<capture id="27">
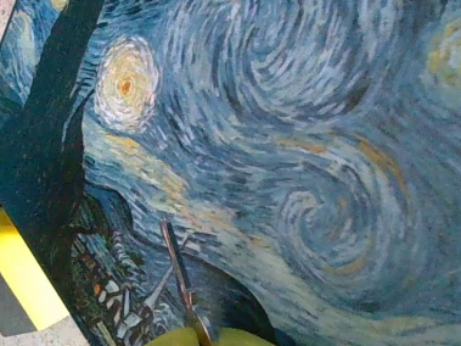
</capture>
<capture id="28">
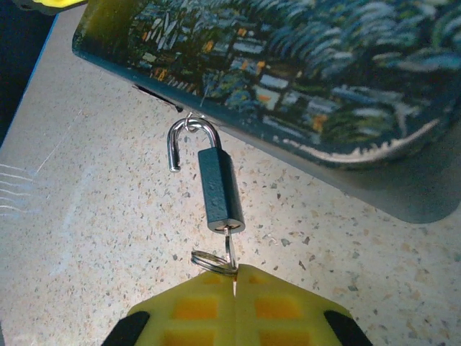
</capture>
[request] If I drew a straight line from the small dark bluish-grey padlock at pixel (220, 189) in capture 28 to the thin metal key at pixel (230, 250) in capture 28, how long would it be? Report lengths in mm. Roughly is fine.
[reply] 20 mm
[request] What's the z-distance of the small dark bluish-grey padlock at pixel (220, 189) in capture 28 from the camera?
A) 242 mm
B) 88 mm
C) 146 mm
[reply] B) 88 mm
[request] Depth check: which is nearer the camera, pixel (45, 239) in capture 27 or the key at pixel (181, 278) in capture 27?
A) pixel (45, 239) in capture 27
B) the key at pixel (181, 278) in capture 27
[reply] B) the key at pixel (181, 278) in capture 27
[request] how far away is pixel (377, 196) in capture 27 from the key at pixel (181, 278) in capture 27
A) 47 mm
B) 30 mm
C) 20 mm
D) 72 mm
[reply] A) 47 mm
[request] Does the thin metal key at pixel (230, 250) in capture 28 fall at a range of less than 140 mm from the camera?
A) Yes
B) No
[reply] A) Yes
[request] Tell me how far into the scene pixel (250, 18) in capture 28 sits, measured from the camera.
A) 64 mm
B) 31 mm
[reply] A) 64 mm
